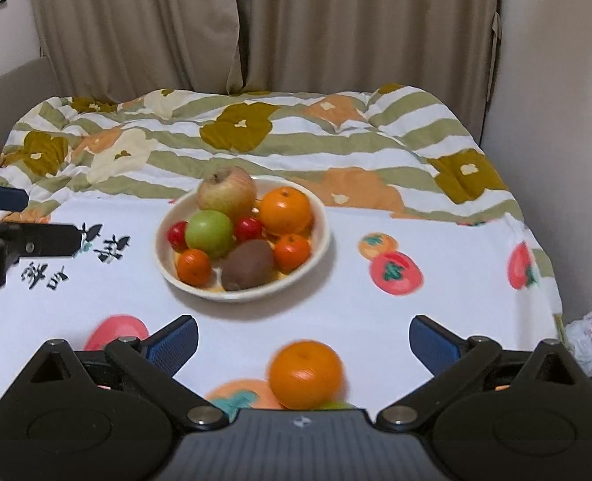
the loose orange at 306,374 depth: 22.3 centimeters.
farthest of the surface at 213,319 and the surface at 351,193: The surface at 351,193.
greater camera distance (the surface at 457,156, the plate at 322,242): The surface at 457,156.
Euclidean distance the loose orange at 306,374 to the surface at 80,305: 27.4 centimeters.
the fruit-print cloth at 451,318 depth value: 29.9 centimeters.
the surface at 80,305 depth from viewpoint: 31.8 centimeters.
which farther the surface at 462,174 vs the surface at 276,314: The surface at 462,174.
